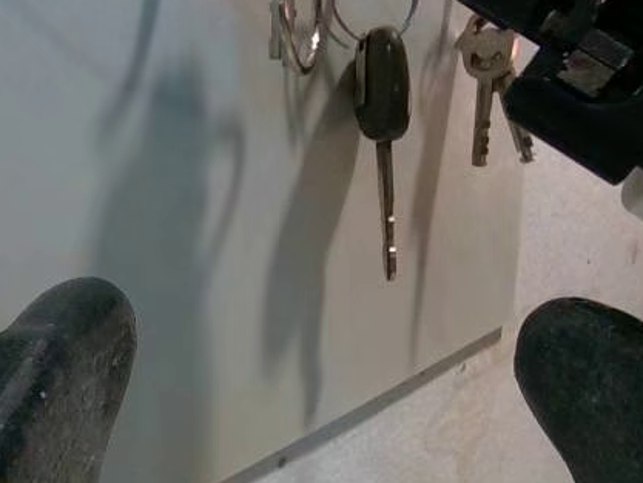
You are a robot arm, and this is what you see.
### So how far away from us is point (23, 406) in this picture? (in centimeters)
6.3 centimeters

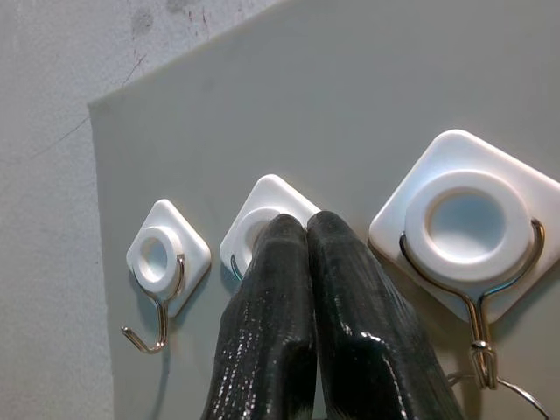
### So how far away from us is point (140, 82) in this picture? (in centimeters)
19.4 centimeters

